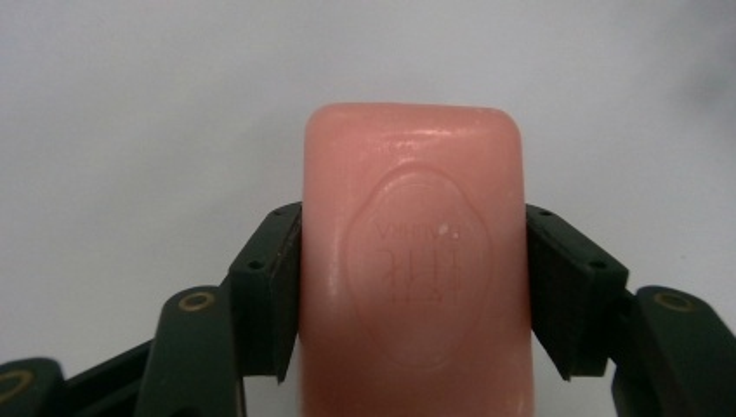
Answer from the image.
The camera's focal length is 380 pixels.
> Pick the nearer of pixel (486, 362) and pixel (85, 254).
pixel (486, 362)
> Distance from camera: which is greater, pixel (415, 297) or pixel (301, 127)?
pixel (301, 127)
> What depth would a depth sensor at the camera report for pixel (30, 251)?
roughly 120 millimetres
